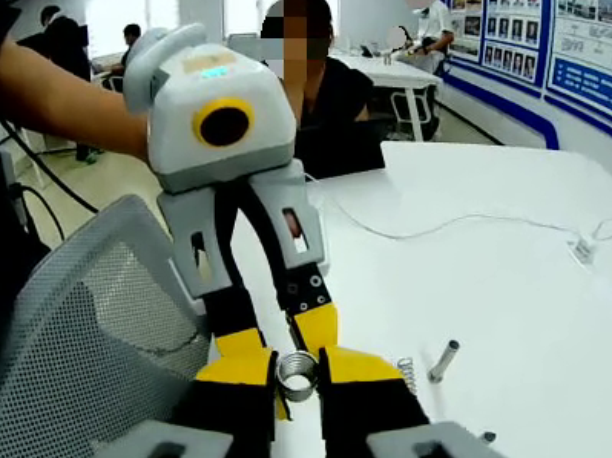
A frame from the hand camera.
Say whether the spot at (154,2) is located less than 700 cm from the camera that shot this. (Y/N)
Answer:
Y
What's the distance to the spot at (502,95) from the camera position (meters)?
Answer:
2.77 m.
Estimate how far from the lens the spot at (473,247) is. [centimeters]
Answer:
It's roughly 46 cm from the lens.
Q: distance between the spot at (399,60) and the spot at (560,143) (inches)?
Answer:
That's roughly 67 in.
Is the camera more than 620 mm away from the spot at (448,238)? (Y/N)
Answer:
N
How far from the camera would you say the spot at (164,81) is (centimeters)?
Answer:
That's 12 cm.
